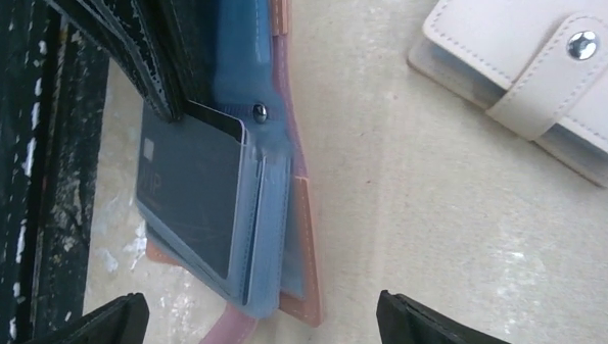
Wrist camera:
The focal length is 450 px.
Next: the spot at x=402, y=253 or the spot at x=398, y=339, which is closer to the camera? The spot at x=398, y=339.
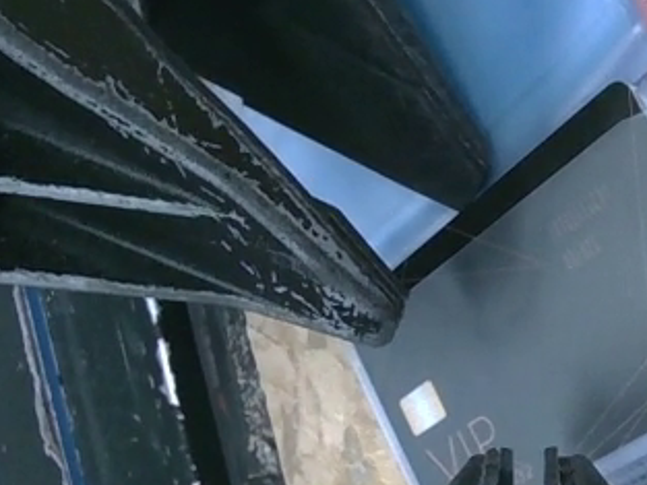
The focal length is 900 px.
Next: the spot at x=271, y=209 or the spot at x=346, y=411, which is closer to the camera? The spot at x=271, y=209.
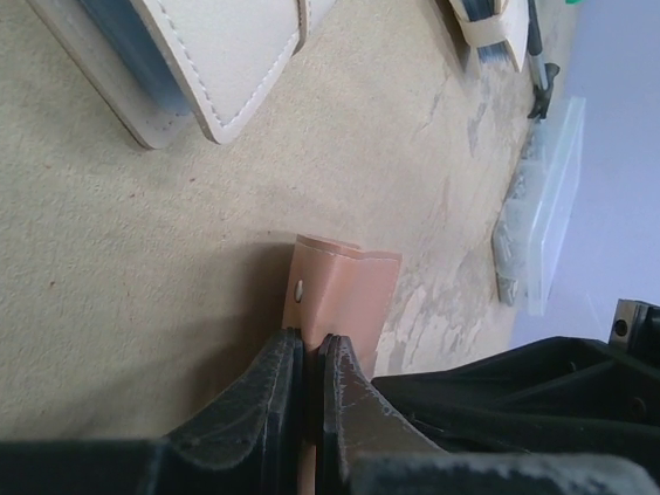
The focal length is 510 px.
Next: the spot at x=646, y=338 or the spot at x=529, y=303, which is closer to the camera? The spot at x=646, y=338.
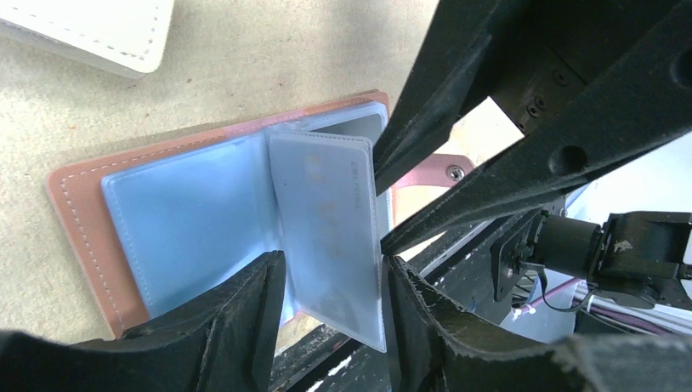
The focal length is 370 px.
Next: the spot at x=297, y=335 or the spot at x=661, y=43, which is closer to the camera? The spot at x=661, y=43.
